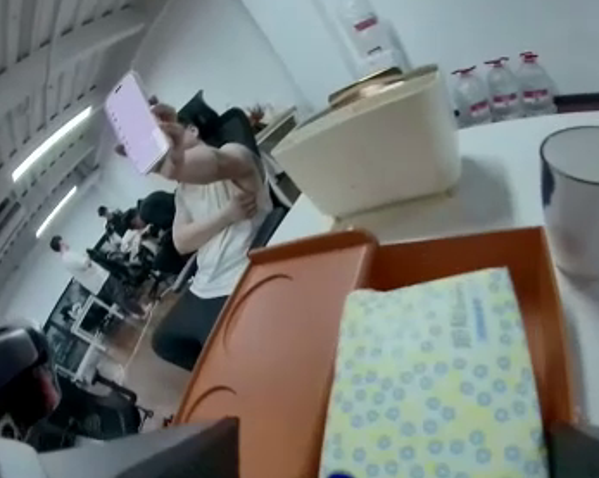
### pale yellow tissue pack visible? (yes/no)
Yes.

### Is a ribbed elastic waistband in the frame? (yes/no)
No.

